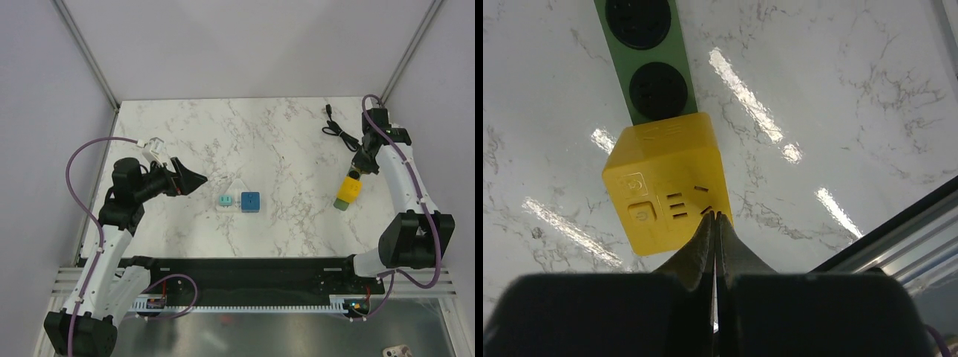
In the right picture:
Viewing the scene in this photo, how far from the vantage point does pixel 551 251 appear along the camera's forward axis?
0.882 ft

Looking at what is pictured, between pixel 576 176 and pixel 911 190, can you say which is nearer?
pixel 576 176

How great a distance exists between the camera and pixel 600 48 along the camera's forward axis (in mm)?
198

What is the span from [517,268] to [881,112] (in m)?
0.360

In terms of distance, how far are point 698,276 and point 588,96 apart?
0.186m

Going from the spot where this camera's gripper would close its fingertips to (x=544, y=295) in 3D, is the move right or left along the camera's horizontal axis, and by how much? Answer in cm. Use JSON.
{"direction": "left", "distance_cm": 1.8}

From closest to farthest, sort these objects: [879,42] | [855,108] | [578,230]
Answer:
[879,42] → [855,108] → [578,230]

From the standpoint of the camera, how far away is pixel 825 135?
0.247 meters

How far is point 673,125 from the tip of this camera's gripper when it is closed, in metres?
0.063

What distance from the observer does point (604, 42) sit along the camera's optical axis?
196 mm

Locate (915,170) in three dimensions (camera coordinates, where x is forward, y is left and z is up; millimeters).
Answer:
(274, -187, 8)

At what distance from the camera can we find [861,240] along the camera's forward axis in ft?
1.025

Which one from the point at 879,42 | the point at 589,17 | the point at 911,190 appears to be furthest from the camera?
the point at 911,190

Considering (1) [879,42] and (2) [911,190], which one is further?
(2) [911,190]

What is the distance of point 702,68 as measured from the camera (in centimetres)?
21.1

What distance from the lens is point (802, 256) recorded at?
30.7 cm

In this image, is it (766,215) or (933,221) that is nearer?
(766,215)

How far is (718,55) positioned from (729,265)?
6.68 inches

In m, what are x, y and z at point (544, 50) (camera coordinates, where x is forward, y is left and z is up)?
(0.195, 0.118, 0.087)

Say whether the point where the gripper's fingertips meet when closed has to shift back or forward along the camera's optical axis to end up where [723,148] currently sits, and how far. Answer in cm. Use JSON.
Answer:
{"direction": "forward", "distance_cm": 9.2}

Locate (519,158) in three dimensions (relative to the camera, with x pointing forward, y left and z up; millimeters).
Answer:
(226, 157, 17)

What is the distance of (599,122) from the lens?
0.723ft

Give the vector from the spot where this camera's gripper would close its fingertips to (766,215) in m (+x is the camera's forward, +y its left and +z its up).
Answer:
(0.128, -0.047, -0.014)

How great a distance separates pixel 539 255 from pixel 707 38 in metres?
0.243

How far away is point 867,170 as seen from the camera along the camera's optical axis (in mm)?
268

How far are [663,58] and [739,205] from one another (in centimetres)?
14.4

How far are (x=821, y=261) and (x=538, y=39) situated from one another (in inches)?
12.58
